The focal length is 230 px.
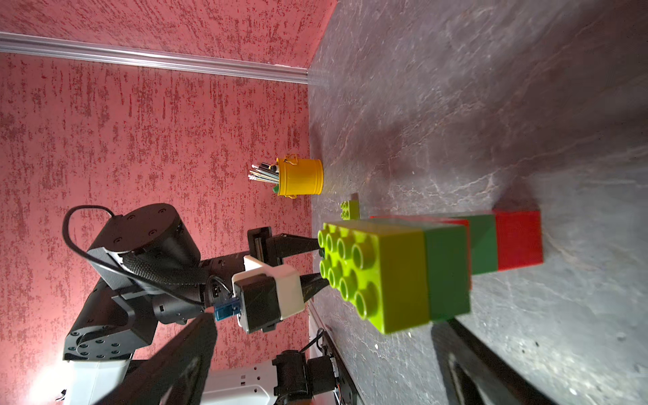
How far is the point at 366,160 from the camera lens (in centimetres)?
36.7

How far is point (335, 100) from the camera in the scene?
0.495 m

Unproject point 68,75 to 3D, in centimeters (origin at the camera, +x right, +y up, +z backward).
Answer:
(-69.8, 31.6, -62.7)

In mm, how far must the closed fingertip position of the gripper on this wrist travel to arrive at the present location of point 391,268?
39

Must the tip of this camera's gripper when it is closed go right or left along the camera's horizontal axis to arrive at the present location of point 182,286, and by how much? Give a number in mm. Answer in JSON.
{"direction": "left", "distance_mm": 141}

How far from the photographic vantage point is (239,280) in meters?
0.180

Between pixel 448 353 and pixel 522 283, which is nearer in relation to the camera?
pixel 448 353

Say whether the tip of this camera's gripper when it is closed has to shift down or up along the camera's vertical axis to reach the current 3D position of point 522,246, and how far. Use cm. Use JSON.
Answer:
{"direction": "up", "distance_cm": 2.3}

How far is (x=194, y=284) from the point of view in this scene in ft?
0.764

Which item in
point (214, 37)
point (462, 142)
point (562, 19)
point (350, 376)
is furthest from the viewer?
point (214, 37)

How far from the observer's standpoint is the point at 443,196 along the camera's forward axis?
21.9 centimetres

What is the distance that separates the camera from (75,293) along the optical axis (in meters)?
0.637

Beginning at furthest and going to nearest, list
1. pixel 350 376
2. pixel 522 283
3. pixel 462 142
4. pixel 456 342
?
1. pixel 350 376
2. pixel 462 142
3. pixel 522 283
4. pixel 456 342

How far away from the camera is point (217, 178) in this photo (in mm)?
735

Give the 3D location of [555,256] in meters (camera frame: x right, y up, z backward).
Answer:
(0.143, -0.033, -0.138)

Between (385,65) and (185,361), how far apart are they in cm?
34.6

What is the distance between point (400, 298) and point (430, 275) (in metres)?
0.014

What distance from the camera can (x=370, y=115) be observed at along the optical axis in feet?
1.150

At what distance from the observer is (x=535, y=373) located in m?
0.150

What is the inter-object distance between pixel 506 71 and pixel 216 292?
309 mm

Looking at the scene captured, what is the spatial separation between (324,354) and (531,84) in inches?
25.07

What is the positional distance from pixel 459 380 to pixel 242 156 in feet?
2.512

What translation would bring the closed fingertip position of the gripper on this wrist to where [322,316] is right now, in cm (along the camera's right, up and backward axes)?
(0.5, -26.3, -54.9)

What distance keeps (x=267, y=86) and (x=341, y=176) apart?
48.8cm

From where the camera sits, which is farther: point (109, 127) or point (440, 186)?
point (109, 127)

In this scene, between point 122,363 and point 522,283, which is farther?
point 122,363

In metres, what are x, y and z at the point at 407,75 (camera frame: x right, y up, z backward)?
(0.101, 0.132, -0.263)
